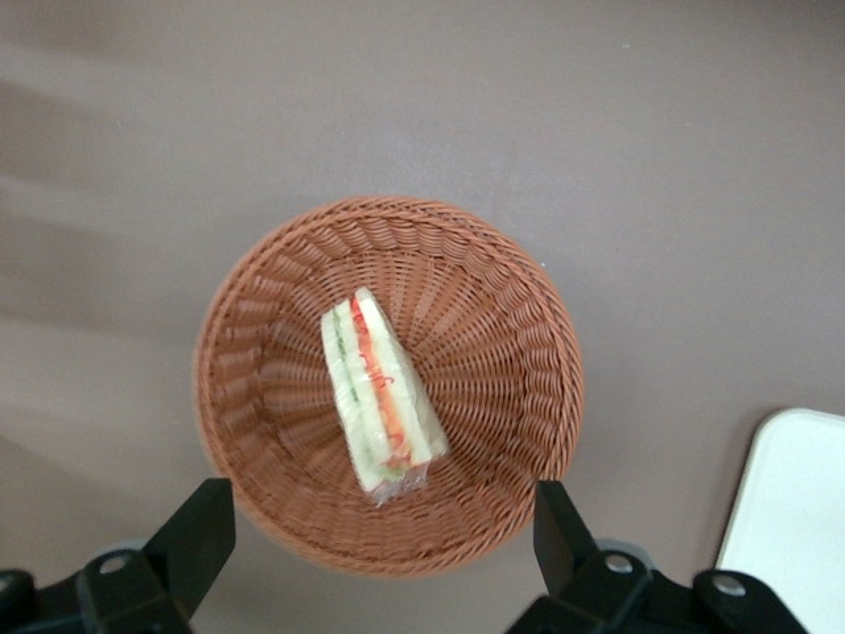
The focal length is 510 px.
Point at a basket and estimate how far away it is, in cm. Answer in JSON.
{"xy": [515, 344], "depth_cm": 42.0}
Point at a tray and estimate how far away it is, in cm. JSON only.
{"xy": [792, 522], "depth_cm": 44.2}
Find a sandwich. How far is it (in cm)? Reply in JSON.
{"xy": [380, 398], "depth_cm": 33.9}
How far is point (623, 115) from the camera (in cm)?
40.8
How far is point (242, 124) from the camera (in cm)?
41.6
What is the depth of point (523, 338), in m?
0.412
